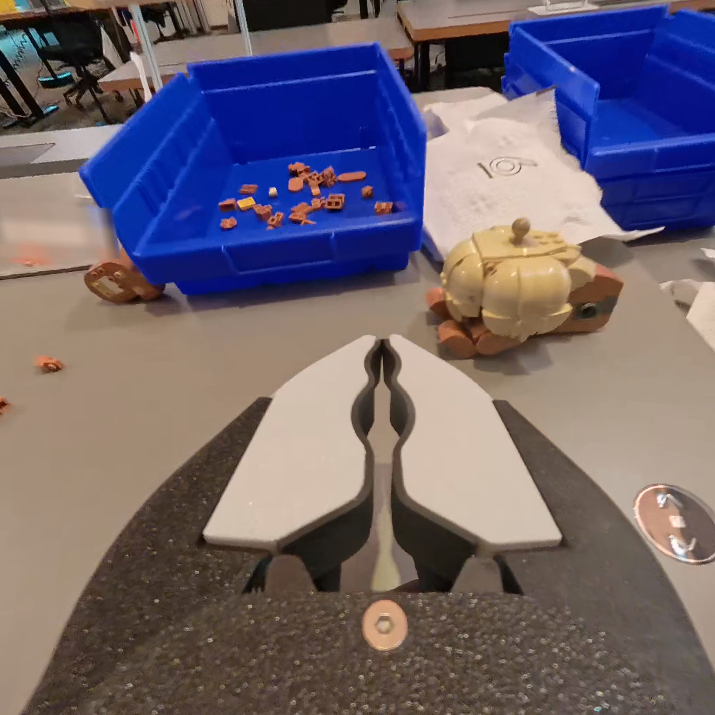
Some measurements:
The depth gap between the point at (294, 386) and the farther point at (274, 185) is 33.6 cm.
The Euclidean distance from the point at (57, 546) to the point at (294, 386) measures 18.0 cm.
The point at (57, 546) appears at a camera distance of 19.3 cm.
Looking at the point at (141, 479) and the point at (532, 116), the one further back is the point at (532, 116).
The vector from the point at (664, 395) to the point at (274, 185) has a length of 41.5 cm.
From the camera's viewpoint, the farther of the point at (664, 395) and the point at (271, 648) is the point at (664, 395).
